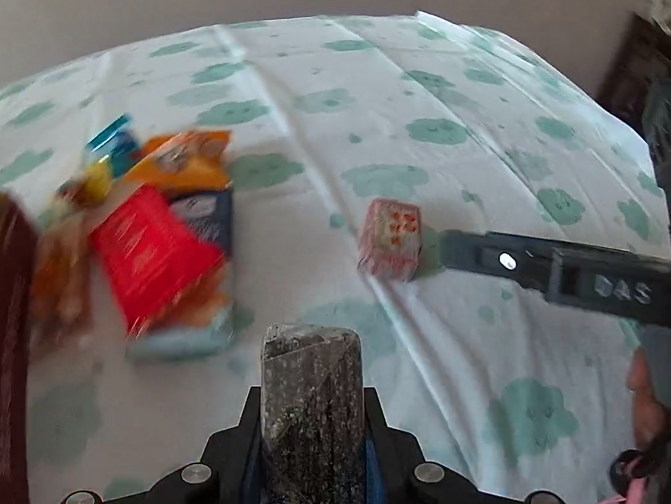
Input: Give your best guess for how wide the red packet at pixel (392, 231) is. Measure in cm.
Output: 3.5 cm.
